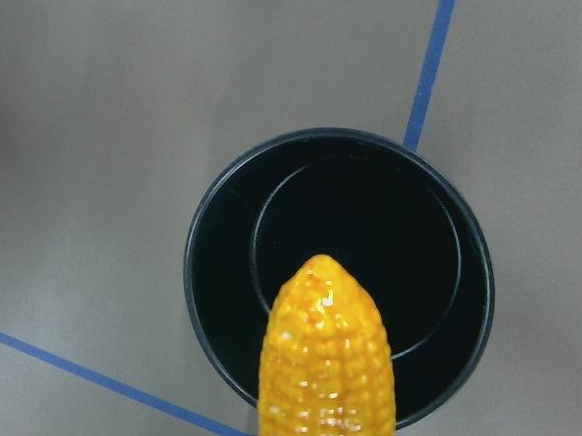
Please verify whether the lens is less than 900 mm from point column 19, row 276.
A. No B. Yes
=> B.
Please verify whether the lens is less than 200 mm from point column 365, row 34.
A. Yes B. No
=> B.
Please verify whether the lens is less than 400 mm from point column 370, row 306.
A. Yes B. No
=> A.
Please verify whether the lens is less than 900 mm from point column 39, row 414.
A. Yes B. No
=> A.
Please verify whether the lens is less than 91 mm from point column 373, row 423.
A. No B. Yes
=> A.
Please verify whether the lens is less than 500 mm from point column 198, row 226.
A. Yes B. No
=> A.
